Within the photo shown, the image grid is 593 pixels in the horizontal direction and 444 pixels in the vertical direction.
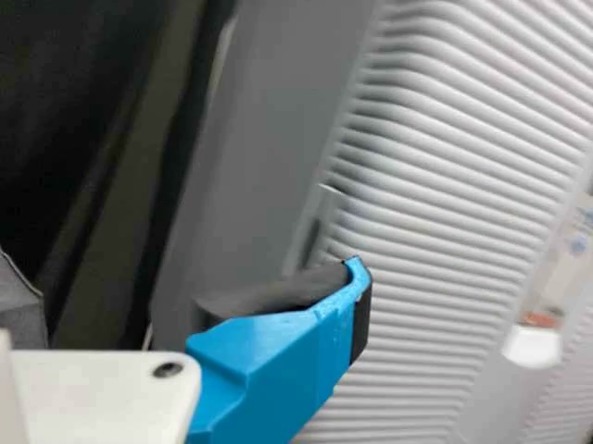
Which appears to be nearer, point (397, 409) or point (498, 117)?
point (498, 117)

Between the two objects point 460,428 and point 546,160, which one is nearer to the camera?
point 546,160

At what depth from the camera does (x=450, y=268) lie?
0.698 feet

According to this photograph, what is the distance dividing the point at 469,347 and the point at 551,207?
0.291 feet

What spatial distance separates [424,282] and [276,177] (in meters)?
0.111

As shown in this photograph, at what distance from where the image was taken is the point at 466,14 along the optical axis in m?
0.170

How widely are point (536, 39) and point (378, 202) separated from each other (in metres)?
0.100

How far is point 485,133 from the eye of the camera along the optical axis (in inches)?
7.56

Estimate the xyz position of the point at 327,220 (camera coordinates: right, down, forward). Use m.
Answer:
(0.017, 0.000, 0.201)

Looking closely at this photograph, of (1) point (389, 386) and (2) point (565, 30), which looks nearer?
(2) point (565, 30)

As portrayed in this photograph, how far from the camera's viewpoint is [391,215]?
189 millimetres

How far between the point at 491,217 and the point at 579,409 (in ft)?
0.711

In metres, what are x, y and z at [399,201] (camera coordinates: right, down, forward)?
(0.048, -0.008, 0.188)

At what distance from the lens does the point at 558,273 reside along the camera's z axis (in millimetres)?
247

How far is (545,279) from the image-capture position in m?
0.244

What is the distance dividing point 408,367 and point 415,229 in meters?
0.080

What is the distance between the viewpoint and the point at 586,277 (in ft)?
0.854

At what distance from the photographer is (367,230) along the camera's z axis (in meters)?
0.189

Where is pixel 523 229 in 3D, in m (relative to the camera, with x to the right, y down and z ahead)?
(0.122, 0.005, 0.221)

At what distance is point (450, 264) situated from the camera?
0.693ft

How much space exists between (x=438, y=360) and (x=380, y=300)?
0.199ft
